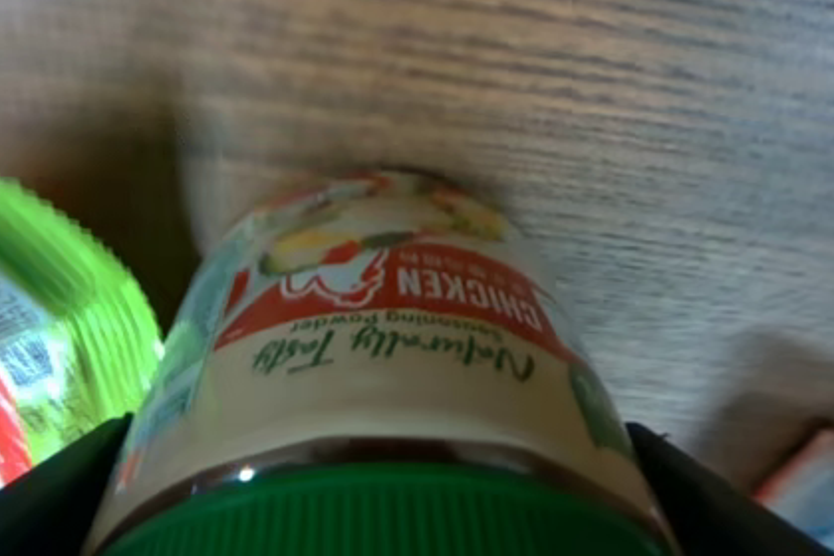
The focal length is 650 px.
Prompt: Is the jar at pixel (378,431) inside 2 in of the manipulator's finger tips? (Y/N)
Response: Y

